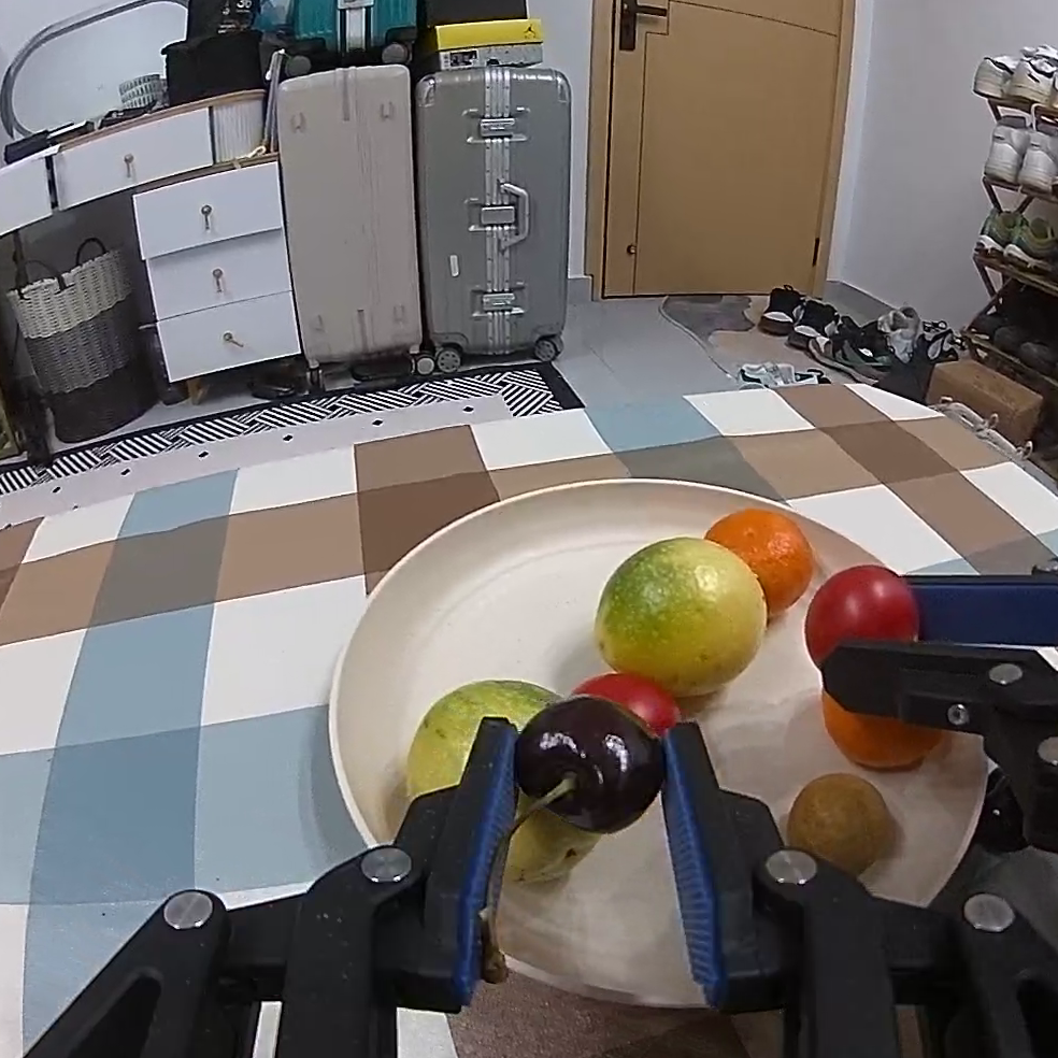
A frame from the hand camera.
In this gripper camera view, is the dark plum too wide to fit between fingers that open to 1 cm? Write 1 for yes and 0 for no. 1
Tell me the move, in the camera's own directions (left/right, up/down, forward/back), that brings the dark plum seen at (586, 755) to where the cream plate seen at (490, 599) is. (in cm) left: 3.5 / up: 2.1 / forward: 12.4
